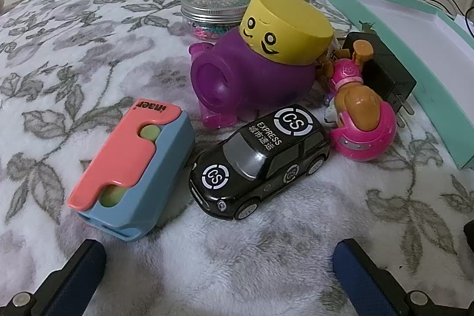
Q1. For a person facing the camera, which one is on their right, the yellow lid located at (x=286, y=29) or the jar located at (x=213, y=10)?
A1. the jar

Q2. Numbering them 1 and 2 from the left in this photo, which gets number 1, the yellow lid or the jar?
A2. the jar

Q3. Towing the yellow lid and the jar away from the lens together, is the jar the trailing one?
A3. no

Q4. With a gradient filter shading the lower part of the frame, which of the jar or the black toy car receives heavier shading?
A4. the black toy car

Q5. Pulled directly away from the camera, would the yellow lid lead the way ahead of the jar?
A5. no

